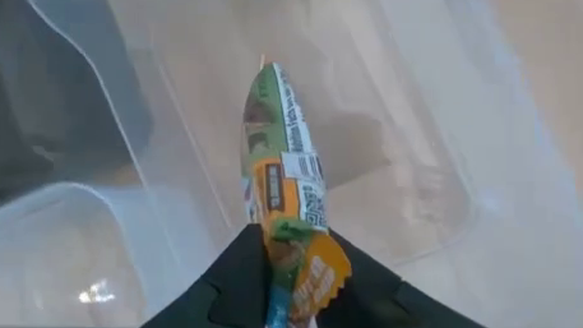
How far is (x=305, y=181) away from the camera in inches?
3.50

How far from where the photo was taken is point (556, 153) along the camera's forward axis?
0.630ft

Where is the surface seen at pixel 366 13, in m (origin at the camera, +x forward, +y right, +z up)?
(0.201, 0.035, 0.072)

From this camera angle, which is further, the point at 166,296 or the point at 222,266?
the point at 166,296

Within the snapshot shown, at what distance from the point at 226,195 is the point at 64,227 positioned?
0.106m

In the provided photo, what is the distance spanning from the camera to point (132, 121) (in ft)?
0.723

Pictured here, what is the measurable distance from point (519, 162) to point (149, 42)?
0.192m

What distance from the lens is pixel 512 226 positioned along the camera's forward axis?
19.6cm

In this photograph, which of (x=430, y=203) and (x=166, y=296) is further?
(x=166, y=296)

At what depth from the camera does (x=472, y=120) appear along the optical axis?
0.645 ft

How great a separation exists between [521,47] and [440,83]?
3.6 centimetres

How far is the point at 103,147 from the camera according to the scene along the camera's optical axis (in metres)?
0.223

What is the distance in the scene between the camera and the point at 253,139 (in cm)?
9.8

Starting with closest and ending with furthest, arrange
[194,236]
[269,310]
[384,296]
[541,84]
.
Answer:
[384,296], [269,310], [541,84], [194,236]

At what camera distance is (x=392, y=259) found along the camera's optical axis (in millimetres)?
205

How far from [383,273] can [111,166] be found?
19.2 cm

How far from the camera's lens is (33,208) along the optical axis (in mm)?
235

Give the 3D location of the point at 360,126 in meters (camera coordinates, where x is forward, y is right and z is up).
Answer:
(0.204, 0.033, 0.018)

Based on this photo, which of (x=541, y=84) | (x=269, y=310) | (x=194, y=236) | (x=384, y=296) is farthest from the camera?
(x=194, y=236)

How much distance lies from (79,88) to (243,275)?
0.650 ft

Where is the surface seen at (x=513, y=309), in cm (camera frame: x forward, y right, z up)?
(19.8, 10.1, -6.7)

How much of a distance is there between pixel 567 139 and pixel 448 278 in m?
0.080
